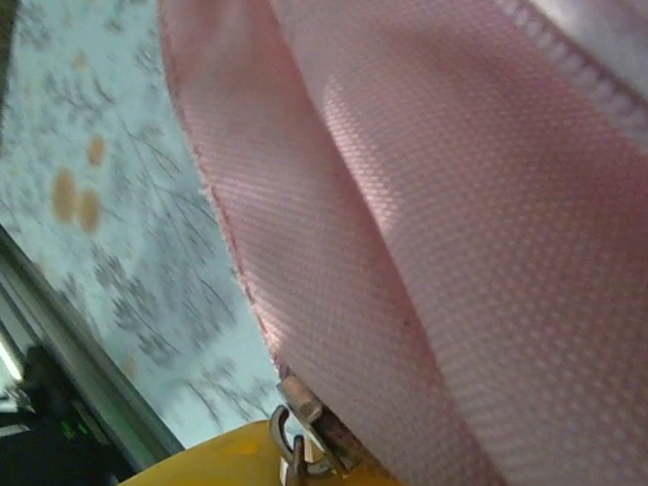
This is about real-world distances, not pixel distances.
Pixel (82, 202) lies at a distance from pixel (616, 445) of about thirty-five centimetres.
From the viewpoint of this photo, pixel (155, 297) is twenty-nine centimetres away.
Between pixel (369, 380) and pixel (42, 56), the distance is forty-one centimetres.
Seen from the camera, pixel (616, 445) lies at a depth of six centimetres.
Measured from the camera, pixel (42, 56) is thirty-nine centimetres away.
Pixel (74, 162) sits thirty-five centimetres from the camera.
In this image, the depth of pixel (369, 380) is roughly eight centimetres.
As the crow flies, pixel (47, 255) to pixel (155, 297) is fifteen centimetres.
